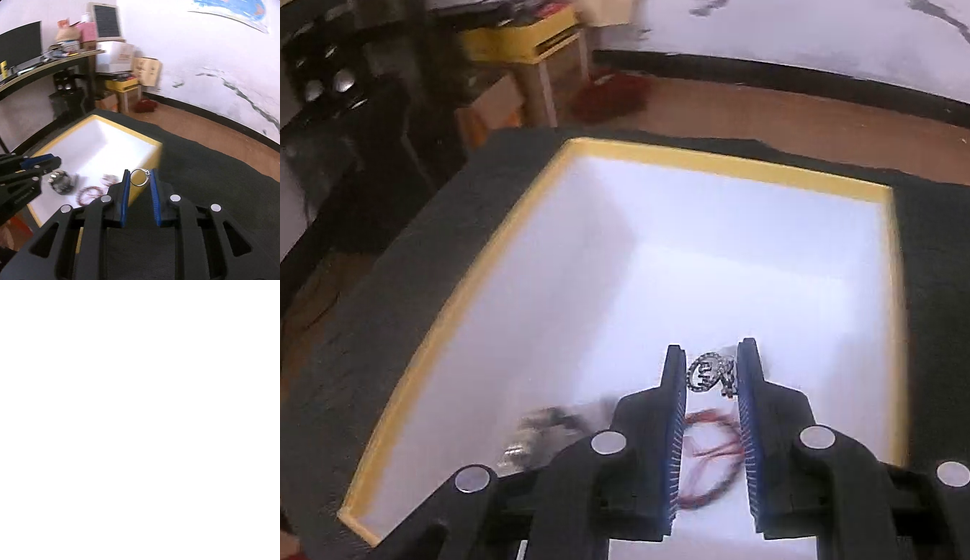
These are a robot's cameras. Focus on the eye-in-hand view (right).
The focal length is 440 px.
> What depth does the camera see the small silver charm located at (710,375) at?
Around 12.2 inches.
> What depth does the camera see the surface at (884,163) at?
Around 45.4 inches.
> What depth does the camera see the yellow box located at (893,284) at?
Around 8.4 inches.
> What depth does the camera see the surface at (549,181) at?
Around 12.6 inches.
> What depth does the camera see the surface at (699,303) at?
Around 14.0 inches.
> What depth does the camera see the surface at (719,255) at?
Around 14.9 inches.
